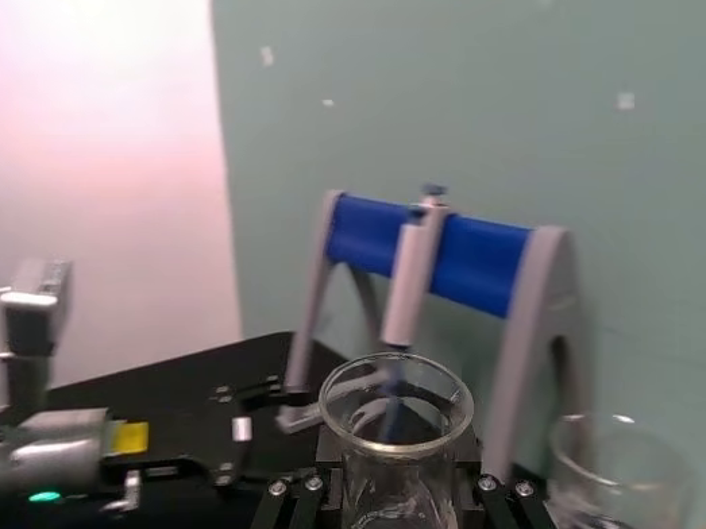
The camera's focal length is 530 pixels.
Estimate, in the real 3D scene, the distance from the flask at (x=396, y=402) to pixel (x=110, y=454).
277 millimetres

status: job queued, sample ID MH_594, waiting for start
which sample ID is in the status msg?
MH_594

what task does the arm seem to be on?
handling lab glassware

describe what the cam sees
A clear glass vessel sits between black gripper jaws in front of a blue and grey rack holding pipettes, with another clear glass at right and part of a robot arm at left on a black table.

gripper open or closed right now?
It looks partly open, with the jaws held apart around something.

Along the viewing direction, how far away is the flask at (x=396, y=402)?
164 millimetres

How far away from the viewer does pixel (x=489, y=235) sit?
409 millimetres

